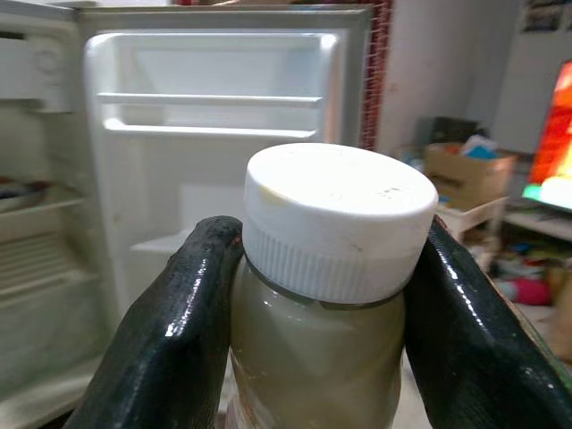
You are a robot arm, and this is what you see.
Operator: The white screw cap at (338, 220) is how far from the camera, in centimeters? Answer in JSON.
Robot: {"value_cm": 5.7}
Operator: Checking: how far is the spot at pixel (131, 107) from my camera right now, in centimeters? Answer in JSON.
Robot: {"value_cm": 50.9}
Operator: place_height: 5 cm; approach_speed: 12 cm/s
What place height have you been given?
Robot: The place height I was given is 5 cm.
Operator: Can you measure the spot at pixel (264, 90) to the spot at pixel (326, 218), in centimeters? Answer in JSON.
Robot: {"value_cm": 47.7}
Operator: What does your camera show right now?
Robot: My two dark gripper fingers are holding a white-capped container in front of an open refrigerator, with a cluttered room in the background.
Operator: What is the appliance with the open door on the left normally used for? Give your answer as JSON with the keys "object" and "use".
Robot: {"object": "refrigerator", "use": "keeping food and drinks cold"}
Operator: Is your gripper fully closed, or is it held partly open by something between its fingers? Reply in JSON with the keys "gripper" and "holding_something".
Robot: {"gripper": "partly open", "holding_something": true}
